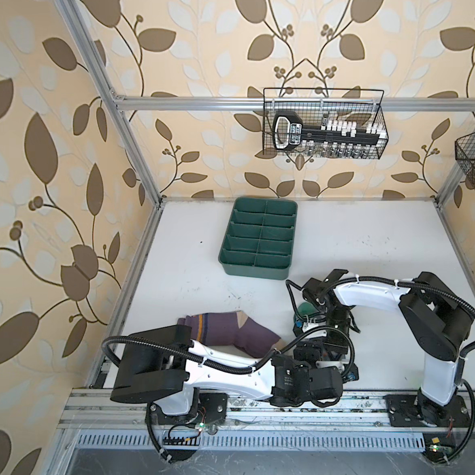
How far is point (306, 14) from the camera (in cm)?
76.7
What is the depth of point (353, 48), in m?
0.82
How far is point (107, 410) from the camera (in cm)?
76.9
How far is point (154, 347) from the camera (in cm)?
41.3
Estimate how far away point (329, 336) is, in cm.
77.1
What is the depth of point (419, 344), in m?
0.52
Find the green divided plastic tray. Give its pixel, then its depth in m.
(256, 244), 1.012 m
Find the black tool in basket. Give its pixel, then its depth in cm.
(290, 132), 84.7 cm
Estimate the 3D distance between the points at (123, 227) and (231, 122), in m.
0.51
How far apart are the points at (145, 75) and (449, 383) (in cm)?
109.6
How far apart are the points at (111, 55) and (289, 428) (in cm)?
110.5
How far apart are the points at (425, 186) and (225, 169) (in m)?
0.80
